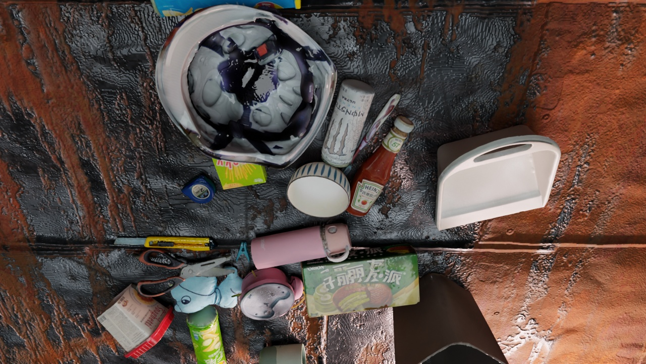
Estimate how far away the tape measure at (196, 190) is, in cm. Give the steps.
Endpoints: (189, 181), (211, 200)
Real size ≈ 5.6 cm
Size in pixels = √((211 − 189)² + (200 − 181)²) = 29 px
Focal length ≈ 460 px
Distance from the camera = focal length × real size / size in pixels = 460 × 5.6 / 29 = 88.8 cm
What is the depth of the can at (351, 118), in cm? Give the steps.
Endpoints: (361, 80), (332, 166)
Real size ≈ 15.5 cm
Size in pixels = √((361 − 332)² + (166 − 80)²) = 91 px
Distance from the camera = focal length × real size / size in pixels = 460 × 15.5 / 91 = 78.4 cm
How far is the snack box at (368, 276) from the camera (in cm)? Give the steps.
Endpoints: (303, 286), (418, 271)
Real size ≈ 24.2 cm
Size in pixels = √((418 − 303)² + (286 − 271)²) = 116 px
Distance from the camera = focal length × real size / size in pixels = 460 × 24.2 / 116 = 96.0 cm
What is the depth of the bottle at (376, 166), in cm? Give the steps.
Endpoints: (407, 118), (350, 213)
Real size ≈ 20.3 cm
Size in pixels = √((407 − 350)² + (213 − 118)²) = 111 px
Distance from the camera = focal length × real size / size in pixels = 460 × 20.3 / 111 = 84.1 cm
